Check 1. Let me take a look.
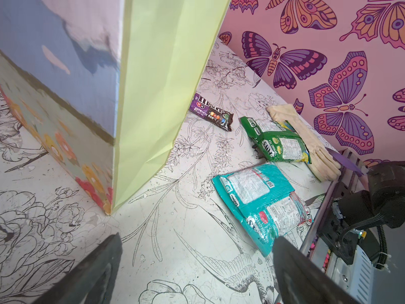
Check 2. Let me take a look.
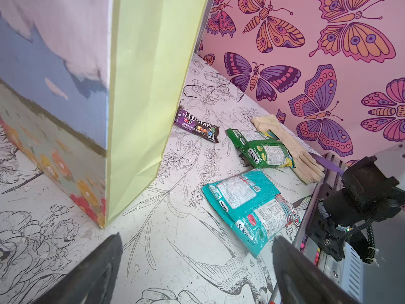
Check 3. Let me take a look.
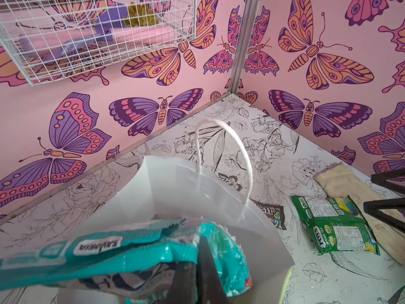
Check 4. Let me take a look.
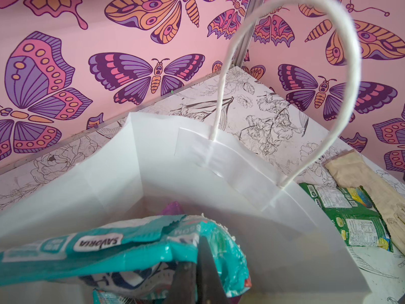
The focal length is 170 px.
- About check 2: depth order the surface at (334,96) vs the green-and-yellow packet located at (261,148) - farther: The surface at (334,96)
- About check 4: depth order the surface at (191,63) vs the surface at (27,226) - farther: The surface at (191,63)
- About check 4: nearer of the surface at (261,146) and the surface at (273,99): The surface at (261,146)
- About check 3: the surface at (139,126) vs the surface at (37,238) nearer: The surface at (37,238)
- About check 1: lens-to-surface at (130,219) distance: 22.8 centimeters
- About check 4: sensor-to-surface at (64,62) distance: 33.0 centimeters
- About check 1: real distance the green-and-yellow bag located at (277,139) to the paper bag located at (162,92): 33.8 centimeters
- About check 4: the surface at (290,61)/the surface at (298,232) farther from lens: The surface at (290,61)
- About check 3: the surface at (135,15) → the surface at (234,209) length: 31.7 centimeters
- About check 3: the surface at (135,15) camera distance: 26.8 centimeters
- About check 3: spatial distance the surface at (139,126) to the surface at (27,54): 36.3 centimeters
